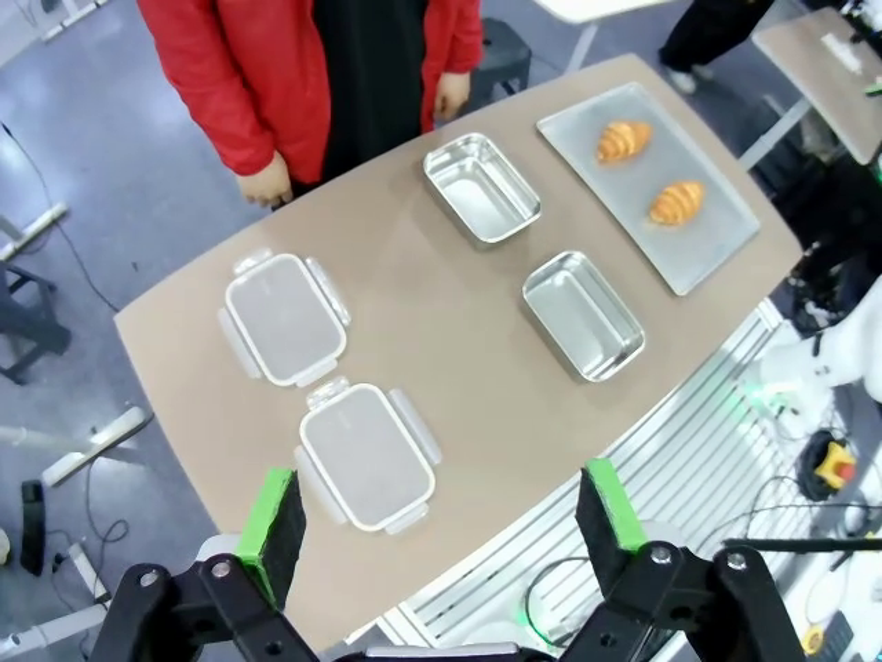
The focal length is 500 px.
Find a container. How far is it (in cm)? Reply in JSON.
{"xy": [368, 451], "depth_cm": 67.0}
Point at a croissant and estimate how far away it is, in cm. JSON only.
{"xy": [623, 138], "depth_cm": 82.5}
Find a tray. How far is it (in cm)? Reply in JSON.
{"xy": [686, 254], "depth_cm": 81.9}
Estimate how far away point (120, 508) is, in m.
1.35
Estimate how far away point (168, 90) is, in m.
1.83
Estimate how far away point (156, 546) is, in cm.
133.7
